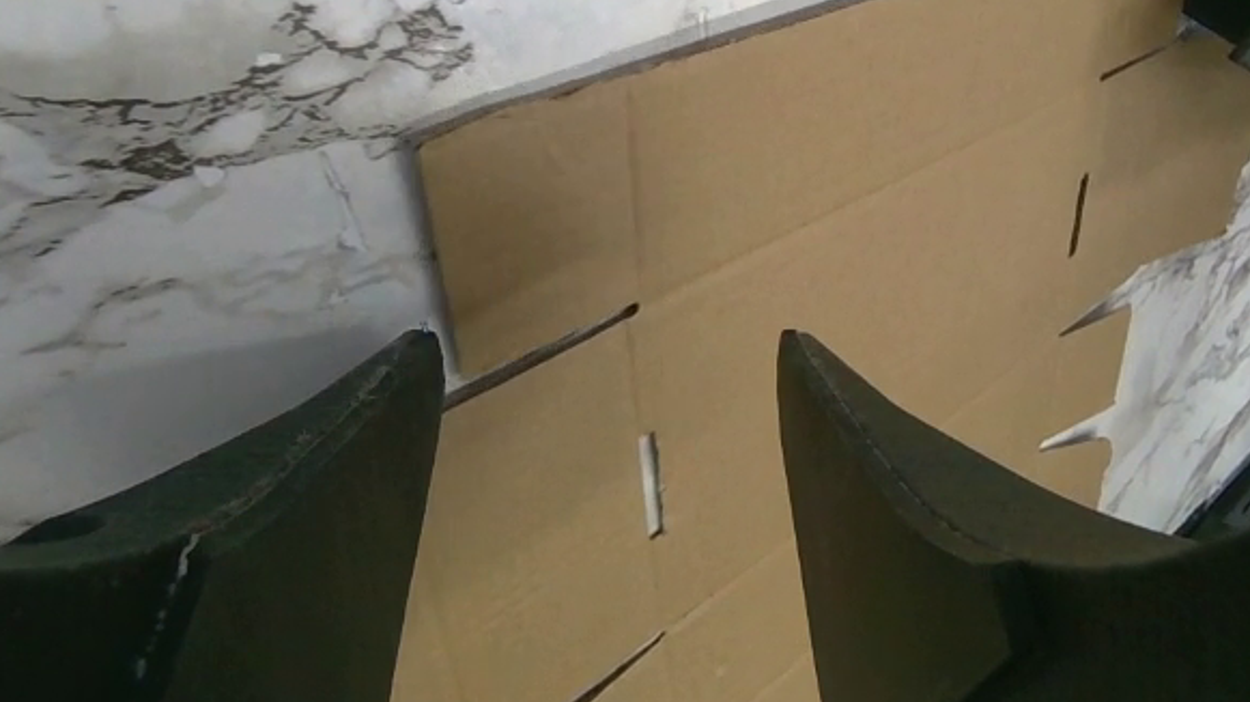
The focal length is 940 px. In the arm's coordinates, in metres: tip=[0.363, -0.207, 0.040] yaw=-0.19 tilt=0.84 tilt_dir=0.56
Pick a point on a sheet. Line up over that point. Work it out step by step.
Sheet: at (850, 179)
Where the gripper would land: (531, 307)
Offset right in the image ≈ 0.085 m
Offset up in the image ≈ 0.008 m
Image right, in the arm's axes = (cos(yaw), sin(yaw)) = (cos(-0.19), sin(-0.19)) = (0.982, -0.189)
Image up, in the arm's axes = (-sin(yaw), cos(yaw)) = (0.189, 0.982)
Move = offset right × image right + offset up × image up = 0.085 × (0.982, -0.189) + 0.008 × (0.189, 0.982) = (0.085, -0.008) m
Goal = tip + move = (0.363, -0.207) + (0.085, -0.008) = (0.448, -0.215) m
Length of the move = √(0.085² + (-0.008)²) = 0.085 m
Already lined up (within 0.02 m)? 0.085 ≥ 0.02, so no
